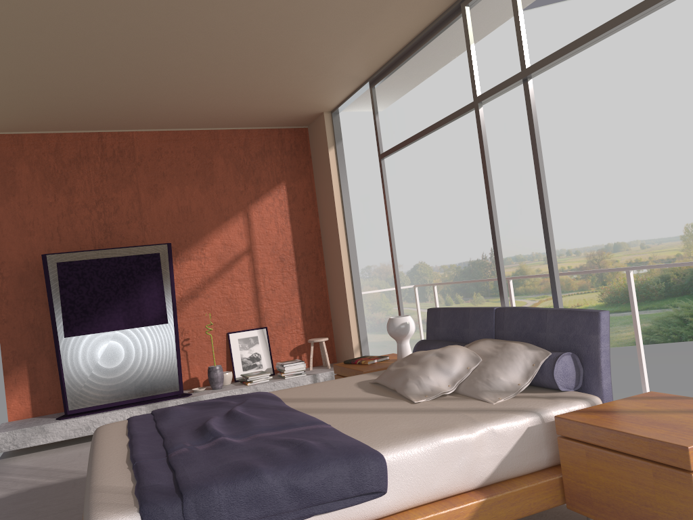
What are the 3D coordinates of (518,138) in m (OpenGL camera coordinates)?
(6.41, 4.54, -22.43)

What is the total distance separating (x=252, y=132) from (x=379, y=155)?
1.89 m

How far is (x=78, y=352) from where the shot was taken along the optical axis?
5773 millimetres

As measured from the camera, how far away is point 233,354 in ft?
22.0

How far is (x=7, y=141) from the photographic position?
6.09 m

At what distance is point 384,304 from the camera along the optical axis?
2400 cm

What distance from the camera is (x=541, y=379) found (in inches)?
118

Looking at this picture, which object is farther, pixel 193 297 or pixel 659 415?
pixel 193 297

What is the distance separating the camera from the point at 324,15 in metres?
4.34

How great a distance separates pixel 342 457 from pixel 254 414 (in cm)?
102

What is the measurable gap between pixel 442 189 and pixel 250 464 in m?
21.7

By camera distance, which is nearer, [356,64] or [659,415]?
[659,415]

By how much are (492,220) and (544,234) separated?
0.50m

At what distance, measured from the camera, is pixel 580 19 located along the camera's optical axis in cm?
2176

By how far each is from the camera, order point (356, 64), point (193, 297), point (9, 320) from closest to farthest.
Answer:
point (356, 64) < point (9, 320) < point (193, 297)

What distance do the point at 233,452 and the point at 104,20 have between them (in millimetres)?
3078

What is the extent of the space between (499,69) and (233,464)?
22.7 m

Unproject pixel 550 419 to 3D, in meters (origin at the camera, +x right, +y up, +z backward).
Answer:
(0.89, -0.70, -2.63)

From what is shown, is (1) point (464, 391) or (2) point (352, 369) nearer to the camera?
(1) point (464, 391)

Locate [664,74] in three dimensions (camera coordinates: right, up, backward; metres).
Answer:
(11.10, 6.46, -20.96)

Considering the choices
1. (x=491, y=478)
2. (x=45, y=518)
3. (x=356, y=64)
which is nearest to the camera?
(x=491, y=478)

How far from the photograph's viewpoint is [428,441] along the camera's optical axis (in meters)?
2.41

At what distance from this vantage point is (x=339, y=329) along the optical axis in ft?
23.1
